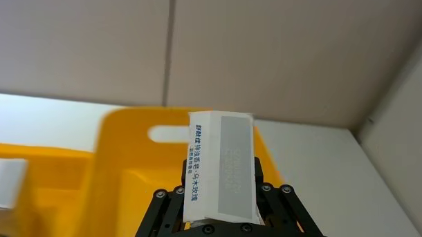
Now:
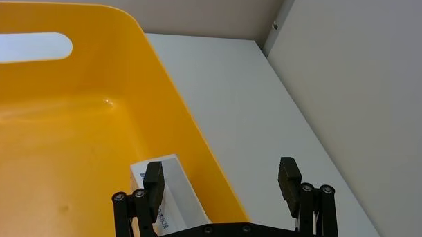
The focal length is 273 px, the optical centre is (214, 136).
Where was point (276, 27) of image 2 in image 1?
[371, 121]
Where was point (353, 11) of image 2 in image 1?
out of view
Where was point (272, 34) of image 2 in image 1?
[367, 126]
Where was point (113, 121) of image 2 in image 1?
hidden
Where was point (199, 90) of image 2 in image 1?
[304, 174]
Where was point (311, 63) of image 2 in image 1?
[409, 157]
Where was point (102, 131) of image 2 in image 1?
hidden
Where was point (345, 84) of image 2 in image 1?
out of view
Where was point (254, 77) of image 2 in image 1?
[350, 164]
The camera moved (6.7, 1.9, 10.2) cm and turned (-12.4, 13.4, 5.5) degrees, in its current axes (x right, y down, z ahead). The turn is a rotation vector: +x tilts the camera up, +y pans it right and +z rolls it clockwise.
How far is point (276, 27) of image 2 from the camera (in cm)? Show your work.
Match in image 1: (371, 121)
Lens distortion: small
Corrected for the turn = (371, 121) rotated by (12.4, -13.4, -5.5) degrees = (294, 53)
Disparity in y = 53 − 27 = 26 px
Pixels from centre = 53 − 136 = -83 px
Depth = (focal length × move down − pixels from centre × move ahead) ÷ disparity = (273 × 1.9 − (-83) × 10.2) ÷ 26 = (518.7 − (-846.6)) ÷ 26 = 1365.3 ÷ 26 = 52.5 cm
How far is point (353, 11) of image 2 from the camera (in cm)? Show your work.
Match in image 1: out of view, so can't triangulate
Estimated depth ≈ 37.7 cm
